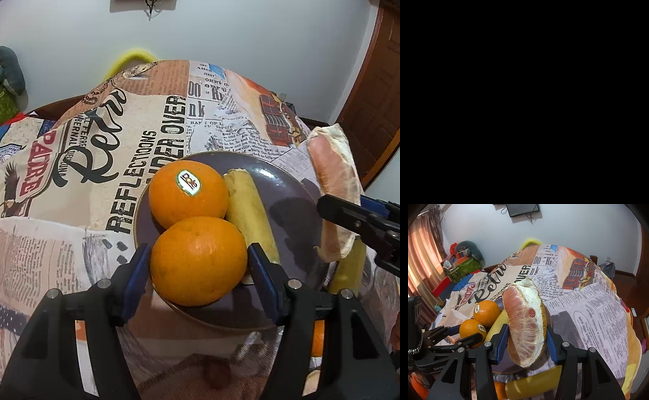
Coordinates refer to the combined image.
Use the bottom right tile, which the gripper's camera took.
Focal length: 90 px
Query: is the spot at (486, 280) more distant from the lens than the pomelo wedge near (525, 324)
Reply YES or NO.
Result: YES.
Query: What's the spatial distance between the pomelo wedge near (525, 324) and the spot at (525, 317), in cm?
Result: 0.8 centimeters.
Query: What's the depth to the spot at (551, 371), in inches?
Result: 4.1 inches.
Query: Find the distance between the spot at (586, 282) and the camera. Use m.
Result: 0.247 meters.
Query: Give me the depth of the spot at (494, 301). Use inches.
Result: 9.9 inches.
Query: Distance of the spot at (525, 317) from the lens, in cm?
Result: 10.1 centimeters.
